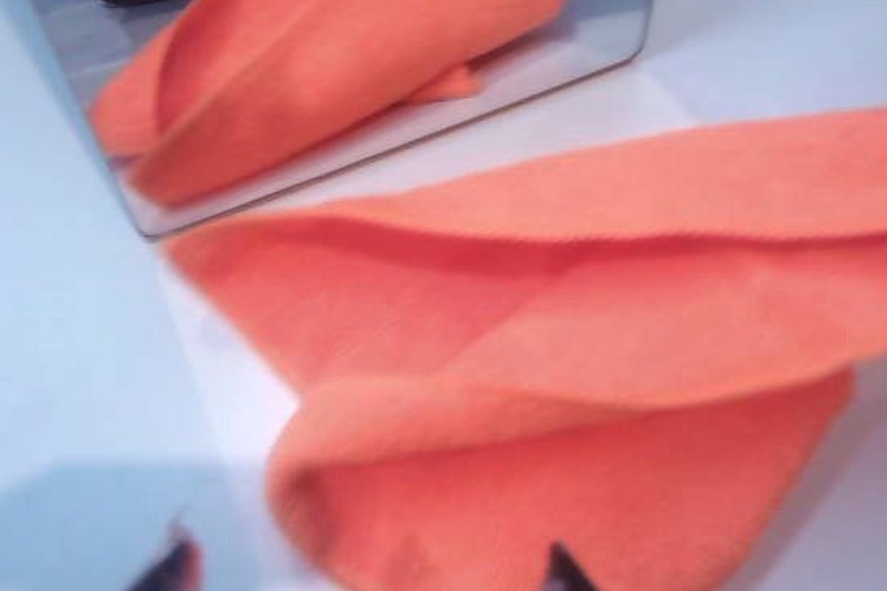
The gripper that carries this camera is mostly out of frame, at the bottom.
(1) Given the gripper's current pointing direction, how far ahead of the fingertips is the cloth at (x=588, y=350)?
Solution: 3.6 inches
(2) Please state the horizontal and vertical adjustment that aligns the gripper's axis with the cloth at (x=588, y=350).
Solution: 1.8 inches to the right, 1.1 inches down
